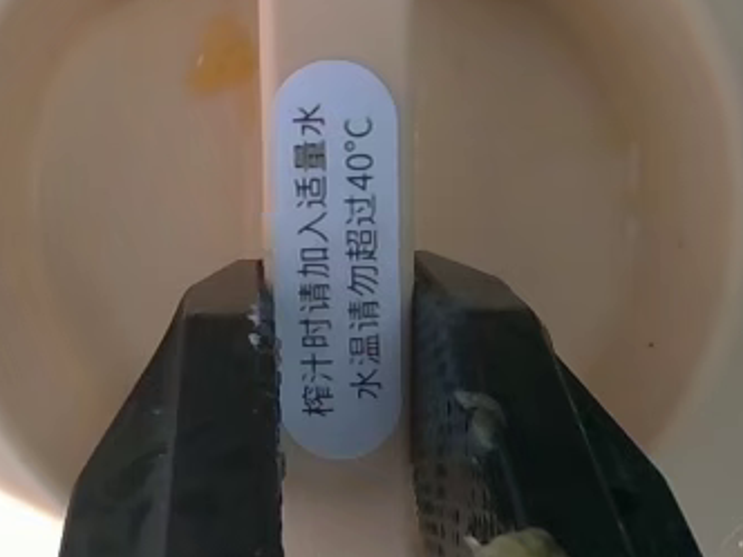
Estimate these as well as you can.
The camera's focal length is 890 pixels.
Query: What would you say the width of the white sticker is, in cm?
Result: 1.2 centimetres.
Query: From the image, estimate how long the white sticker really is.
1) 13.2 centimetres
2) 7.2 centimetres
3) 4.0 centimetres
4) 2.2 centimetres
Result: 3
